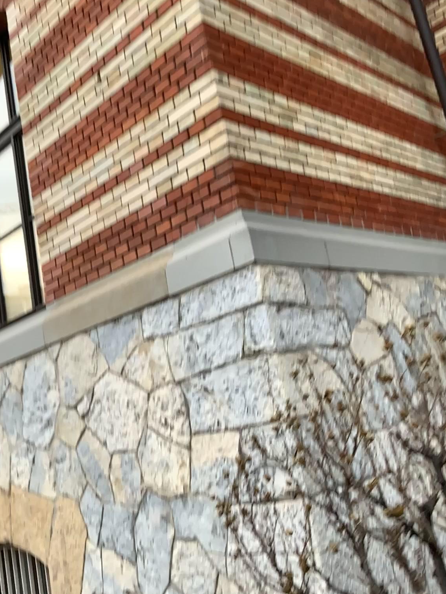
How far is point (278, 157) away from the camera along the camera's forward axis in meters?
3.46

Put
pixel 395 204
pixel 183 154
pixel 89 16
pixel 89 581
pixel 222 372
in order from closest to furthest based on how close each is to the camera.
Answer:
1. pixel 222 372
2. pixel 183 154
3. pixel 89 581
4. pixel 89 16
5. pixel 395 204

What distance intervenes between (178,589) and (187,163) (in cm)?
217

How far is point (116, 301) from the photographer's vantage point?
358 cm

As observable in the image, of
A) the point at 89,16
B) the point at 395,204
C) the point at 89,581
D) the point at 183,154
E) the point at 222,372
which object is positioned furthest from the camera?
the point at 395,204

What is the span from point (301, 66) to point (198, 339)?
1.96 metres

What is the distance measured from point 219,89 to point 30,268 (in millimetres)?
2037

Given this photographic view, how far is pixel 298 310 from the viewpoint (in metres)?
2.99

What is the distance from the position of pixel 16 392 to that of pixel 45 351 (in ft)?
1.64

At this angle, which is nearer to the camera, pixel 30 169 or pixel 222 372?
pixel 222 372

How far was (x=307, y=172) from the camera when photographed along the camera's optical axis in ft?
11.9

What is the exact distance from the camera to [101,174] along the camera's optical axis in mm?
3854

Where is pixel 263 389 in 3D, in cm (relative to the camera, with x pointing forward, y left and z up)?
(288, -18, -42)

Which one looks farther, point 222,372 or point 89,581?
point 89,581

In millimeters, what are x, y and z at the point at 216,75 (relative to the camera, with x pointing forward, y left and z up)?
(3297, 34, 1184)

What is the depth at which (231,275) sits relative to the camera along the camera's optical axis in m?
3.00

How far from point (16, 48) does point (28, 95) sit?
1.51 feet

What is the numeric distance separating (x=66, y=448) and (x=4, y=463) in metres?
0.83

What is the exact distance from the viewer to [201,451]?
3.11 m

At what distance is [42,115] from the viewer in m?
4.40

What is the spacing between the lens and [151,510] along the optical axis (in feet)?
11.0

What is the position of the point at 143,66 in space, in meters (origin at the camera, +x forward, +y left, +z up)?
(3.57, 0.46, 1.34)

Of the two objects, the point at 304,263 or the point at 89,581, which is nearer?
the point at 304,263
